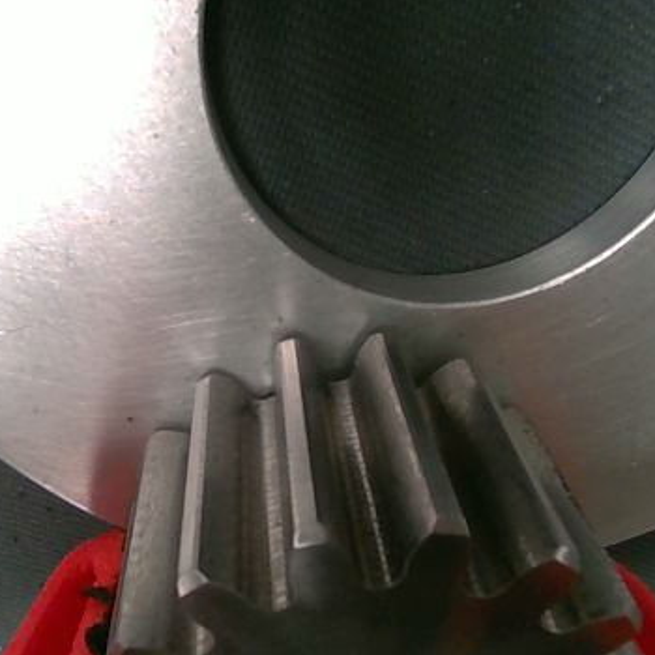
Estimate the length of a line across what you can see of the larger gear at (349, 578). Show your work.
Real size ≈ 4.4 cm
Edges: (124, 578), (618, 578)
Size in the image = 618 − 124 = 494 px
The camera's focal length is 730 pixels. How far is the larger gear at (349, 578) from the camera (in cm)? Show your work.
Depth = focal length × real size ÷ size in the image = 730 × 4.4 ÷ 494 = 6.5 cm
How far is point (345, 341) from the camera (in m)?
0.077
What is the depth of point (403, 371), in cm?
7.2
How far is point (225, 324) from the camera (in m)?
0.075
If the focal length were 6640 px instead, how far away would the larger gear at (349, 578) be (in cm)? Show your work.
Depth = focal length × real size ÷ size in the image = 6640 × 4.4 ÷ 494 = 59.1 cm
